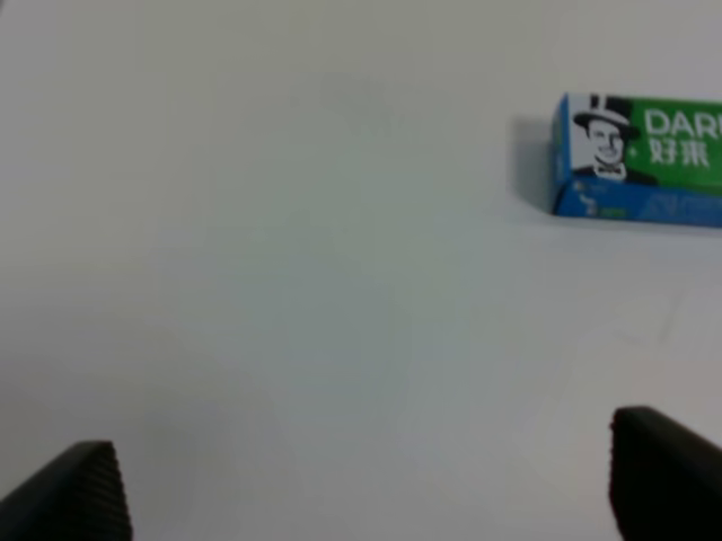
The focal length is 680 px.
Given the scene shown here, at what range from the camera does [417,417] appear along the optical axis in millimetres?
368

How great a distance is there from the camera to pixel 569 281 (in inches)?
16.11

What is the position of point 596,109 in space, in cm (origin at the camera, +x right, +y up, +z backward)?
(13.4, 9.7, -40.5)

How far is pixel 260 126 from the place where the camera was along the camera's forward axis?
0.457 metres

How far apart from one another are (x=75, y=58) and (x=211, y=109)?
0.354ft

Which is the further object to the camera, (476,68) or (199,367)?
(476,68)

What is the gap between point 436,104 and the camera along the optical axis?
470 millimetres

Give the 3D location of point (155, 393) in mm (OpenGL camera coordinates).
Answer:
(-114, -64, -370)

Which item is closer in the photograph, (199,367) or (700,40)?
(199,367)

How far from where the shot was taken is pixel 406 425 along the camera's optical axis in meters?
0.366

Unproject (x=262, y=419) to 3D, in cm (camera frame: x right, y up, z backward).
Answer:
(-5.6, -7.7, -36.5)

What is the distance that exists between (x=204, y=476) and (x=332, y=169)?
0.666 ft

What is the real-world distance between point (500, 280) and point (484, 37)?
197 mm

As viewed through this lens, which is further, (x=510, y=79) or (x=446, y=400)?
(x=510, y=79)

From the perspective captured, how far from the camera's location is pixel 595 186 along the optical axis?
0.396m

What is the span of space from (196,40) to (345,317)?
0.789ft

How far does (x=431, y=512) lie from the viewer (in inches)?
13.58

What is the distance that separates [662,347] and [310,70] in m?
0.291

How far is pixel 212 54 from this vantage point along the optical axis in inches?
19.09

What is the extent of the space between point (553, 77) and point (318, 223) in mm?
202

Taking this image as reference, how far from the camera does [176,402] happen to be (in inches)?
14.48
